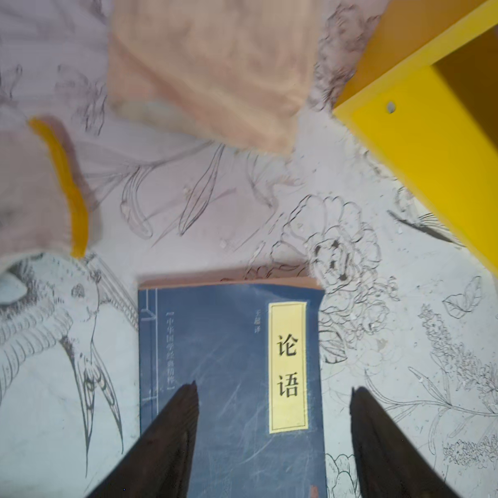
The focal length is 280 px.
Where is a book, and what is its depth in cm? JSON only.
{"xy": [228, 336], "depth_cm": 19.9}
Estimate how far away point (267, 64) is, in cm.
20.5
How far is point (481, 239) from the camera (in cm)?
30.8
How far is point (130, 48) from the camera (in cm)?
17.5
